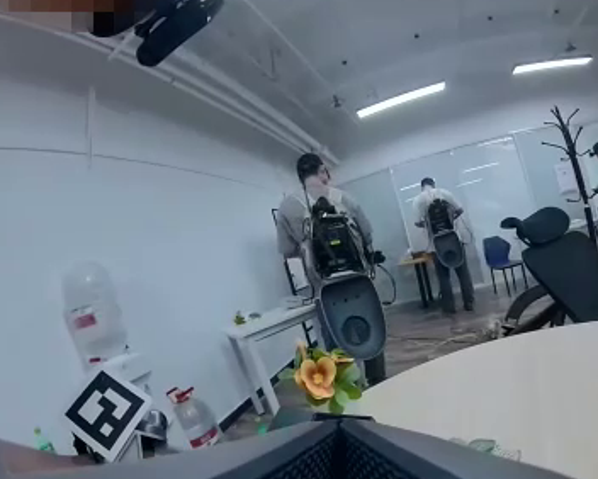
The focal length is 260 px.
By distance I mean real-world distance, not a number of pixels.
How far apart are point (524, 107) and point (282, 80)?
3.850 metres

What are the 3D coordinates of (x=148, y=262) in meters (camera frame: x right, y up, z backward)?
(-1.068, -0.127, -1.755)

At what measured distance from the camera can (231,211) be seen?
2.706 meters

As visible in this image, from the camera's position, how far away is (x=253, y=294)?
2577 mm

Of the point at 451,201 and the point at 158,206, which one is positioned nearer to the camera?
the point at 158,206

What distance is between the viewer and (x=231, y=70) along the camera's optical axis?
9.695 ft

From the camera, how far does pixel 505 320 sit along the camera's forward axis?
1.115 meters

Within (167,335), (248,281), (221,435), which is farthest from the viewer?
(248,281)

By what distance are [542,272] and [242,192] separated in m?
2.814

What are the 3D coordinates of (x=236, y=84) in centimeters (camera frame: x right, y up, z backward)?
(-57.6, 139.2, -224.0)

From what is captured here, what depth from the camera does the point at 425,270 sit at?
3.621 m

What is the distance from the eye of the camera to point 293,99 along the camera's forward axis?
3408mm

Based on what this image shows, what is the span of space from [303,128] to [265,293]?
303.4 cm

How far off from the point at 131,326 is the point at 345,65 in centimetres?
405.4

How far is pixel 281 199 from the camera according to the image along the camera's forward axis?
363.9cm

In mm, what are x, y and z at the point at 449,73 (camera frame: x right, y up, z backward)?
(2274, 2830, -3547)

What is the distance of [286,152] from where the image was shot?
4.258m

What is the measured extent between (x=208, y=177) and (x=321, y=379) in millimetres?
2556

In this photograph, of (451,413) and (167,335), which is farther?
(167,335)

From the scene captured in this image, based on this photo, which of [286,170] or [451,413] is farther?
[286,170]

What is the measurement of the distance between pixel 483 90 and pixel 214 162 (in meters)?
4.330

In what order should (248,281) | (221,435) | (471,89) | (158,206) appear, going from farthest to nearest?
(471,89)
(248,281)
(158,206)
(221,435)

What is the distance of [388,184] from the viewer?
4.365m
